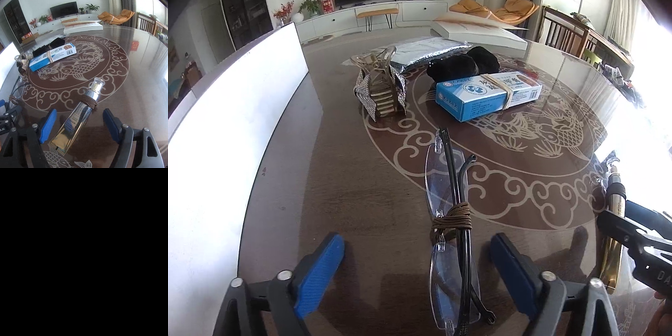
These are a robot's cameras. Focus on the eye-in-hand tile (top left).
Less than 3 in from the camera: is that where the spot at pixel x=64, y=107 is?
No.
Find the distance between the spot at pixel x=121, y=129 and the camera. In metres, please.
Somewhere near 0.07 m.
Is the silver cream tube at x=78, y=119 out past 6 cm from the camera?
Yes.
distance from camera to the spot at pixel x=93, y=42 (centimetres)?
That's 26 cm.
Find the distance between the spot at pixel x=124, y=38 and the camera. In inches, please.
11 in.
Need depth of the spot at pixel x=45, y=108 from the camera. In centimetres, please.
The spot at pixel x=45, y=108 sits about 14 cm away.
